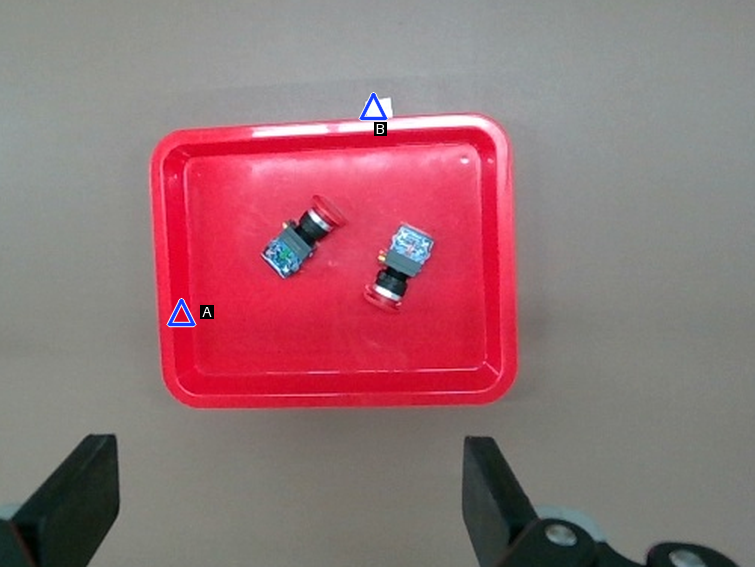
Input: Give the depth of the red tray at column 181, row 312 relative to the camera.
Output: 56.7 cm
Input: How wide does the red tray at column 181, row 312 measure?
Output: 33.3 cm
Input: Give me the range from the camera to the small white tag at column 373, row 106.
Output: 55.3 cm
